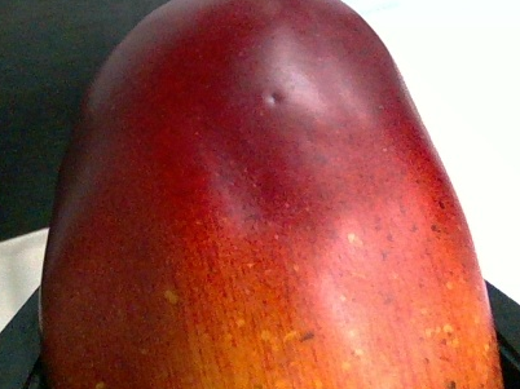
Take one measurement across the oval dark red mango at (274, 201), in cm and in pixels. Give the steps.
Physical span: about 5.6 cm
Edge pixels: (56, 201), (457, 201)
Span in the image = 457 - 56 = 401 px
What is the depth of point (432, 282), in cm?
6.2
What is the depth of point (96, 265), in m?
0.06
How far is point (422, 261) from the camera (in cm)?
6.2
